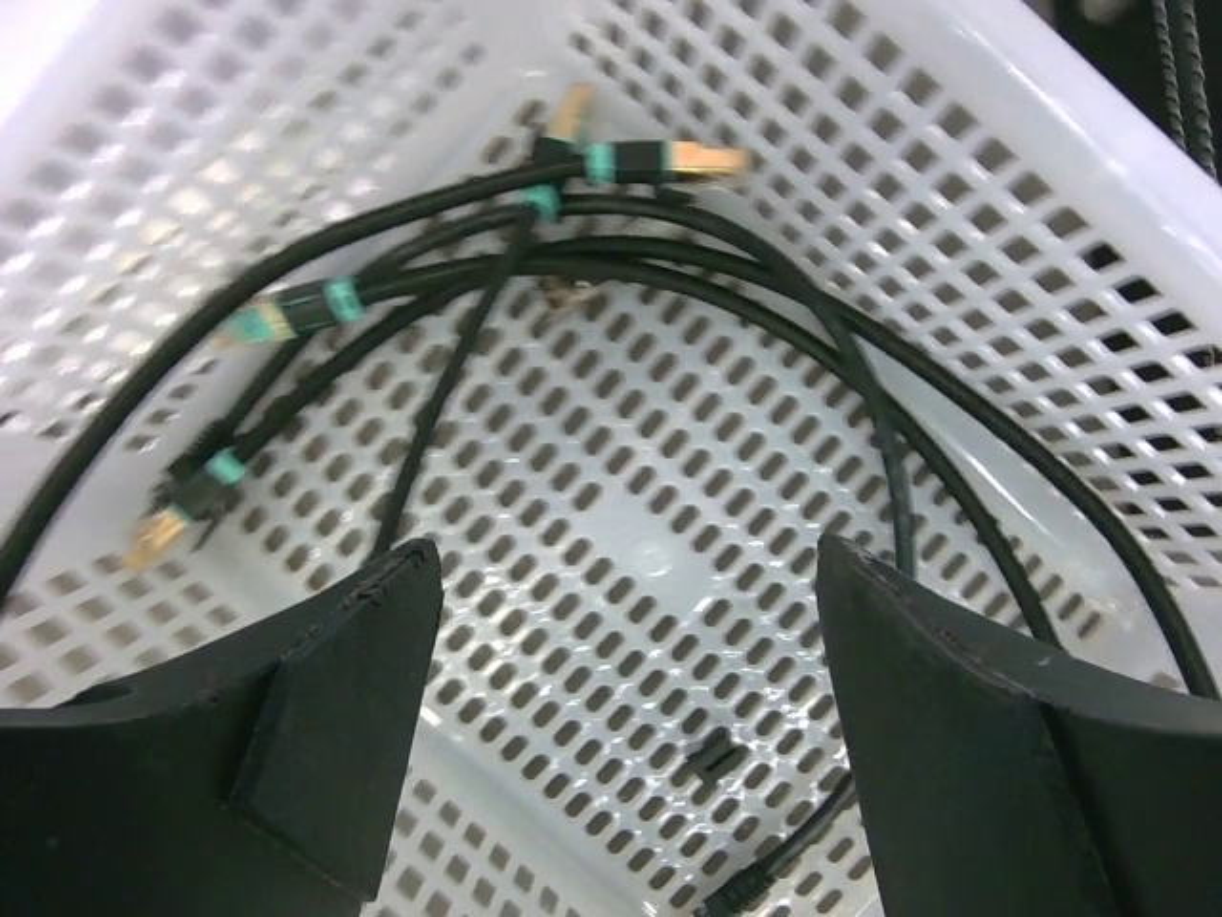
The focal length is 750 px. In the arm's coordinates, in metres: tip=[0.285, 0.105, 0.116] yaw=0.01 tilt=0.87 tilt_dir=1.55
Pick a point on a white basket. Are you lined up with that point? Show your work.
White basket: at (646, 467)
Spot straight below the gripper: (618, 516)
Error right in the image: about 0.009 m
Error up in the image: about 0.017 m
Image right, in the arm's axes = (cos(yaw), sin(yaw)) = (cos(0.01), sin(0.01)) = (1.000, 0.010)
Image up, in the arm's axes = (-sin(yaw), cos(yaw)) = (-0.010, 1.000)
Move = error right * image right + error up * image up = 0.009 * (1.000, 0.010) + 0.017 * (-0.010, 1.000) = (0.009, 0.017) m
Goal = tip + move = (0.285, 0.105) + (0.009, 0.017) = (0.294, 0.122) m
Length of the move = sqrt(0.009^2 + 0.017^2) = 0.019 m
Lined up (within 0.02 m)? 0.019 < 0.02, so yes
